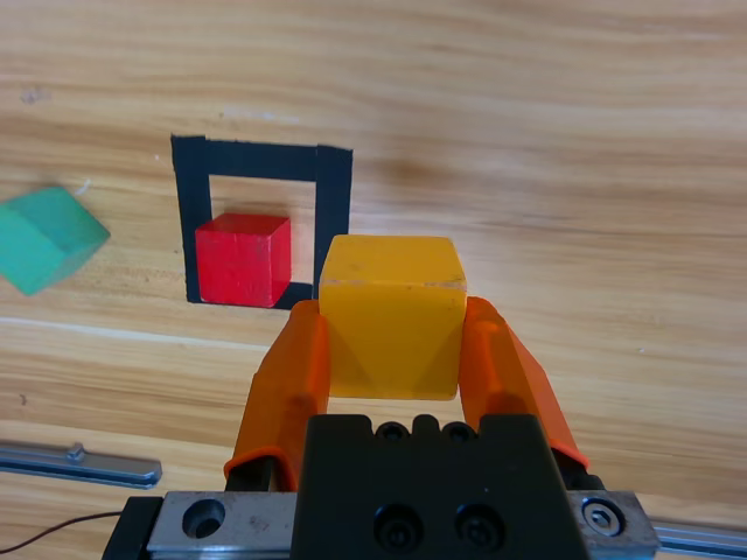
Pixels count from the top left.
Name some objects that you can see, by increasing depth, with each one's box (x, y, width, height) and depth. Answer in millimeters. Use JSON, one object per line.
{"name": "red cube", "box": [196, 214, 95, 94], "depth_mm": 235}
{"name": "green cube", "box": [0, 187, 110, 108], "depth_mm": 241}
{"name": "metal rail", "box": [0, 440, 162, 49], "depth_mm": 346}

